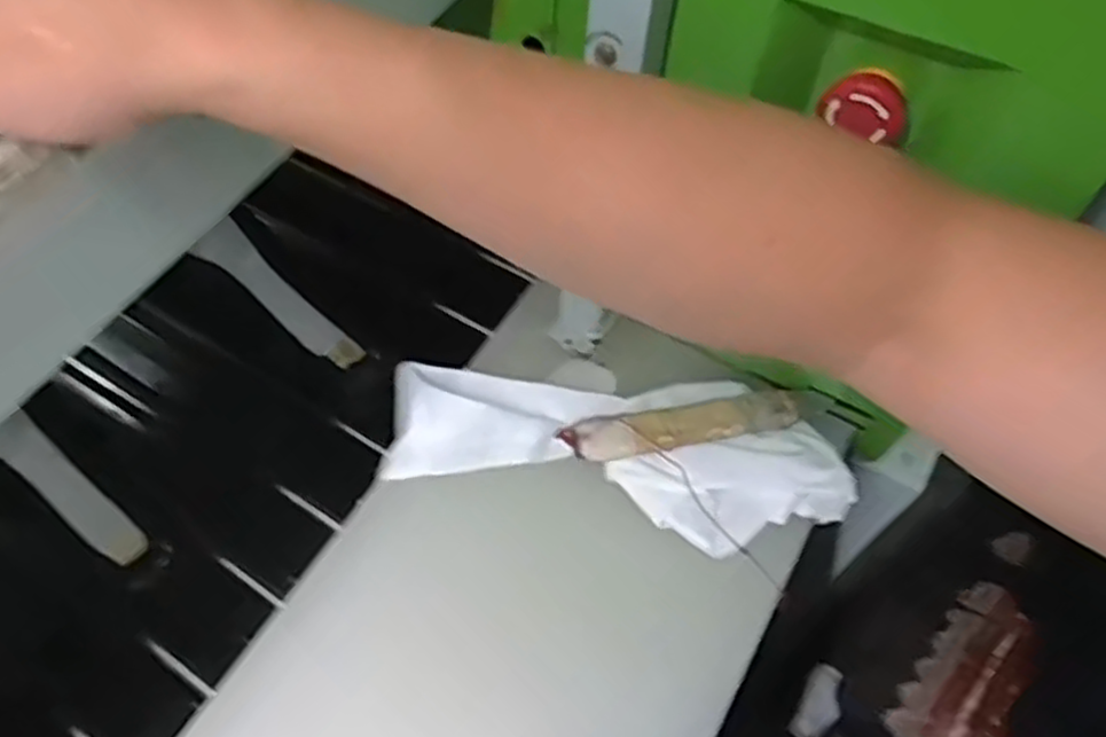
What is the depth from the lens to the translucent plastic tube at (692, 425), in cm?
54.1
